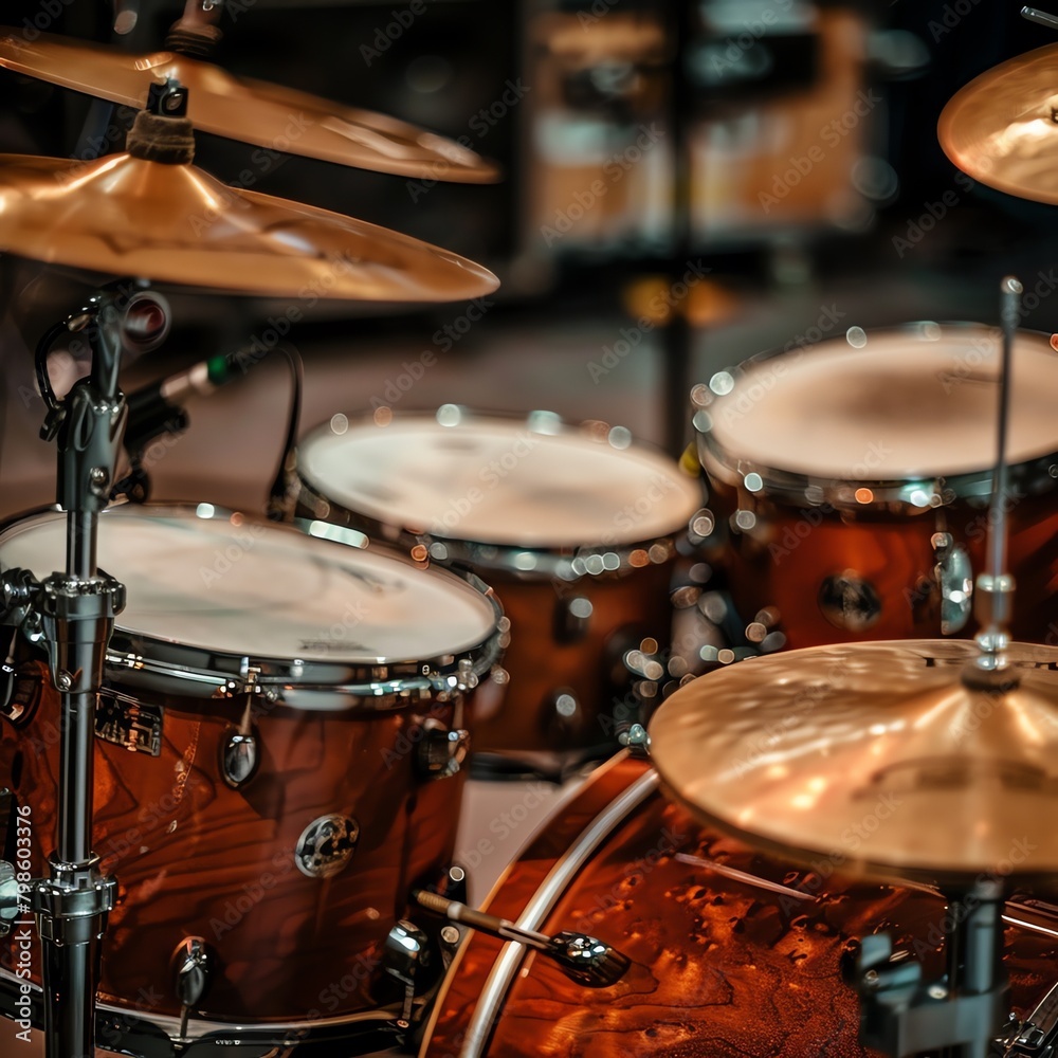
Input: Depth reading at the black cable near (290,444)? Use a full sentence.
Output: From the lens, the black cable near (290,444) is about 197 centimeters away.
Input: Find the real distance, not the image one, between the black cable near (290,444) and the microphone near (175,391). Use a full sentence.
Output: The real-world distance between the black cable near (290,444) and the microphone near (175,391) is approximately 33 centimeters.
Input: quick check: the microphone or the cymbal stand tube near (996,549) closer to cam? Use a full sentence.
Output: Of the microphone and the cymbal stand tube near (996,549), the lower depth value goes to the cymbal stand tube.
Input: closer one? point (52,218) / point (613,807)
Use a full sentence.
Output: Of point (52,218) and point (613,807), the camera is closer to point (52,218).
